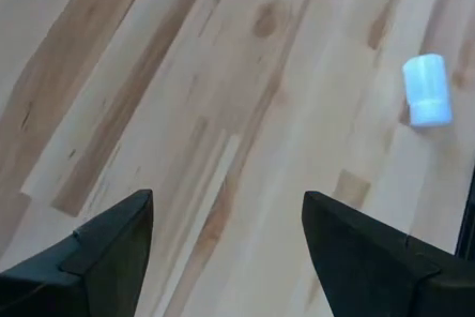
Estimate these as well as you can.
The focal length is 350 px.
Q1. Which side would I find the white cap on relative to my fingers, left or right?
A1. Right.

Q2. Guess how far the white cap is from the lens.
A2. 313 millimetres.

